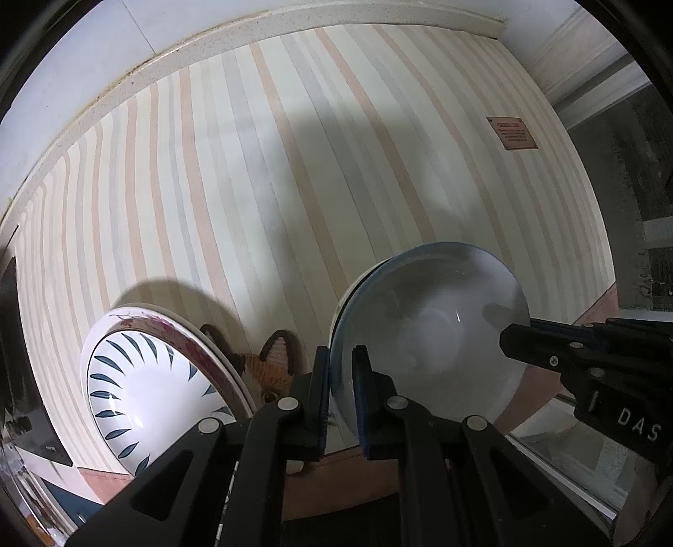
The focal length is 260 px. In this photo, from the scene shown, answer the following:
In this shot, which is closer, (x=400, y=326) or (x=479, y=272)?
(x=479, y=272)

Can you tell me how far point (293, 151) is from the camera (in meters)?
0.199

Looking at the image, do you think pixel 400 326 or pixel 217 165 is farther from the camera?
pixel 217 165

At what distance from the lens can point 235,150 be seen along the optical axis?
195mm

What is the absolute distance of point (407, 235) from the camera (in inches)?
8.07

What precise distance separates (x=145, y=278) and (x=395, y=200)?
0.764ft

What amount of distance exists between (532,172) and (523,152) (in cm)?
2.7

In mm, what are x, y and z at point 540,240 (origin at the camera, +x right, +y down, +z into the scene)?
(222, -50, 216)

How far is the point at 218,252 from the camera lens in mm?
194

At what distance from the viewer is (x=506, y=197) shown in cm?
21.3

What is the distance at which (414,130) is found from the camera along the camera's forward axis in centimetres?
20.6

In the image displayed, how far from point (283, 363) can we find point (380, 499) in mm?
189

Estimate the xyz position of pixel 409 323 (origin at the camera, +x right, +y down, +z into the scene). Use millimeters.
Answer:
(43, 23, 153)

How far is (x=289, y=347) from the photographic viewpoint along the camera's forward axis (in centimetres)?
19.8

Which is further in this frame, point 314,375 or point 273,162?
point 273,162

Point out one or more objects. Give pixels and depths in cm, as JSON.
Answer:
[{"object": "grey bowl", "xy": [429, 337], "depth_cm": 15.5}, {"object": "striped desk", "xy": [274, 189], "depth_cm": 19.8}, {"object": "leaf-patterned plate", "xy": [143, 400], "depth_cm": 16.8}]

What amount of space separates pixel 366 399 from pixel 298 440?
0.086ft

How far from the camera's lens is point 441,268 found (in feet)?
0.442
